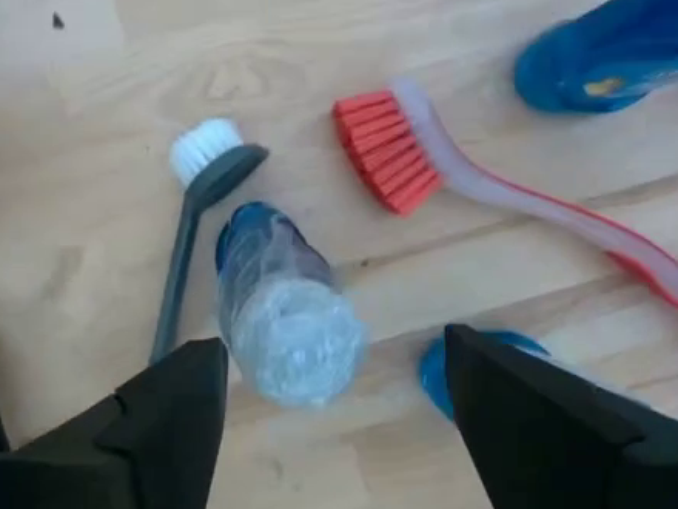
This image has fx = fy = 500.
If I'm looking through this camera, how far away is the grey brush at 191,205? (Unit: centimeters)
25.0 centimeters.

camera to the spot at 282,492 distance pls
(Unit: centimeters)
28.5 centimeters.

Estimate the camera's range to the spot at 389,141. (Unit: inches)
10.2 inches.

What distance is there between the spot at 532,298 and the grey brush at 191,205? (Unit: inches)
7.8 inches.

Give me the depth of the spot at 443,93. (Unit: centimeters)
27.9 centimeters.

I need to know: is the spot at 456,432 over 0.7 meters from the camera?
No.

